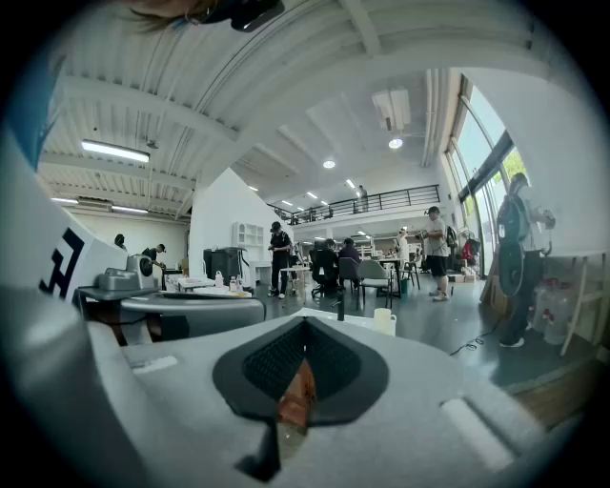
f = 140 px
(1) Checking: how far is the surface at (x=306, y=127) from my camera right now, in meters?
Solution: About 4.41 metres from the camera.
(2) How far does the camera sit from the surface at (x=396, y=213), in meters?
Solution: That's 5.22 metres.
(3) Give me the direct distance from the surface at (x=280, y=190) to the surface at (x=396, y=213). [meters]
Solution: Around 6.22 metres.
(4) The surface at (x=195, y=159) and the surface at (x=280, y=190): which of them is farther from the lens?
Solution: The surface at (x=280, y=190) sits farther back.
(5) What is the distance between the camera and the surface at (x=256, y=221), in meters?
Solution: 4.55 metres.
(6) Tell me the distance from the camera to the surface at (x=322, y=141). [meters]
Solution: Approximately 5.20 metres.
